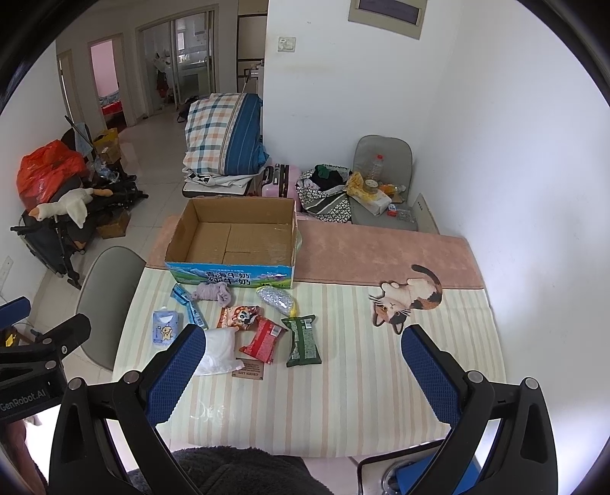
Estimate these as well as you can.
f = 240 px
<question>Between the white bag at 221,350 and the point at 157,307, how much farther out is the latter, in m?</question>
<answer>0.08 metres</answer>
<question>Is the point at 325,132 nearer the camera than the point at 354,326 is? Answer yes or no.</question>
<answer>No</answer>
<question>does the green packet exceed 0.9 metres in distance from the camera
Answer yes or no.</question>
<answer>No</answer>
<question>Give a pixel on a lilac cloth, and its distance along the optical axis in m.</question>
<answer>214,293, 0.54 metres</answer>
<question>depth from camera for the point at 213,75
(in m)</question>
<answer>2.79 metres</answer>
